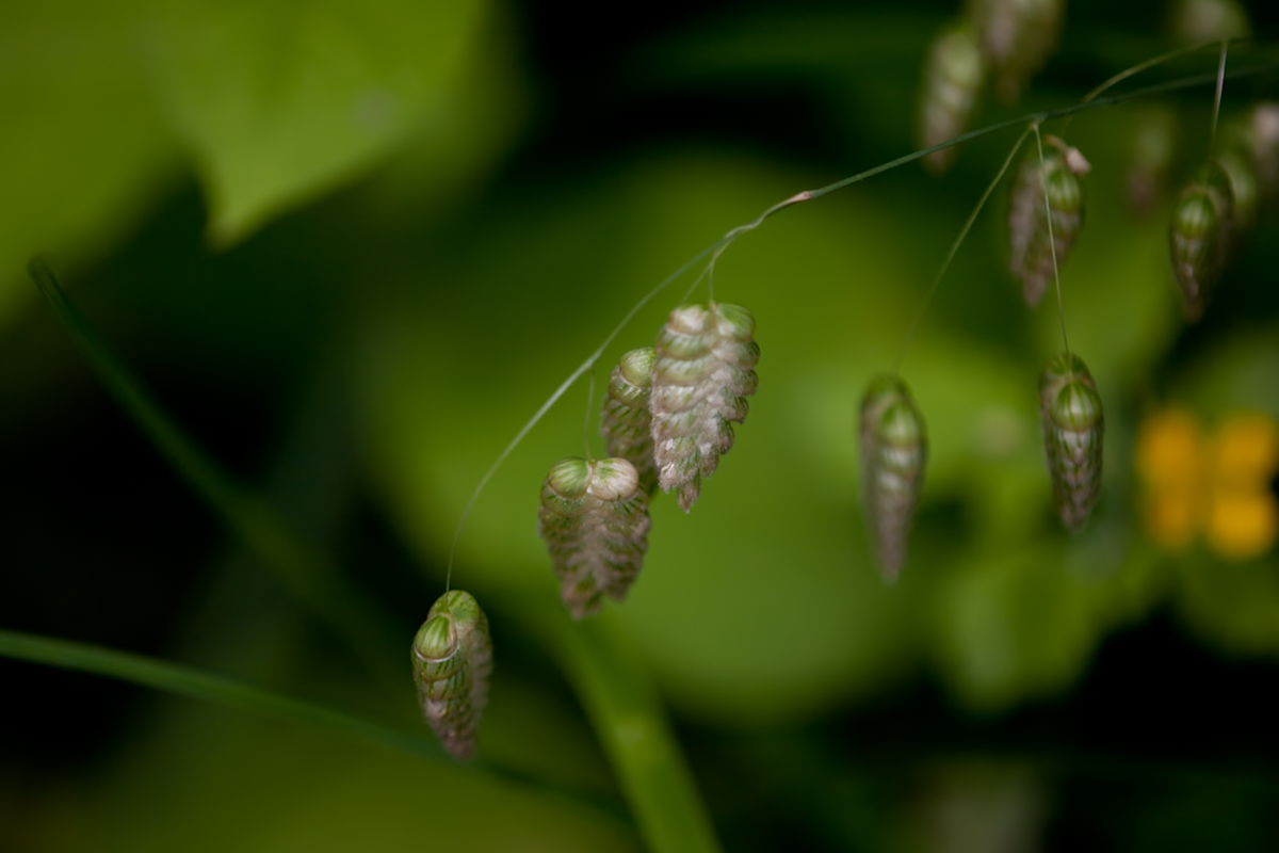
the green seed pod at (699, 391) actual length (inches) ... 0.5
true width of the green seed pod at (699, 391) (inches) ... 0.2
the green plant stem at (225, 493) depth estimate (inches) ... 6.3
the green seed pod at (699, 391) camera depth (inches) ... 4.4
